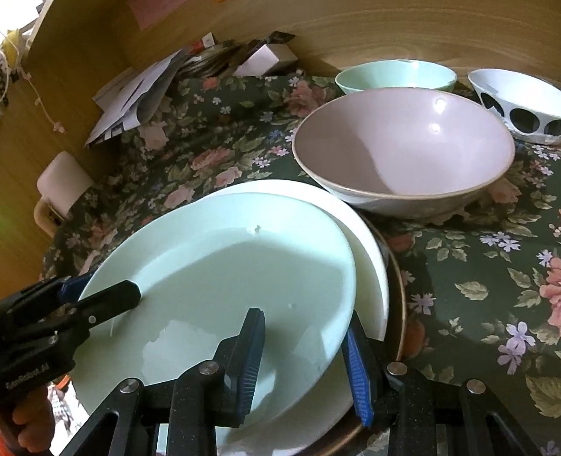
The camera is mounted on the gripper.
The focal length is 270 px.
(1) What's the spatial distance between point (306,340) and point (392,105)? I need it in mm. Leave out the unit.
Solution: 210
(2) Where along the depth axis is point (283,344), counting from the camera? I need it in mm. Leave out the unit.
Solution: 116
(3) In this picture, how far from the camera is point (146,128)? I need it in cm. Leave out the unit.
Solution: 35.5
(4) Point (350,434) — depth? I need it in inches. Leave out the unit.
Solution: 3.3
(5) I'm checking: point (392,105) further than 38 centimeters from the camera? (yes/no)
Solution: No.
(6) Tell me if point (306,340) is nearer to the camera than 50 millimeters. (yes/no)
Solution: No.
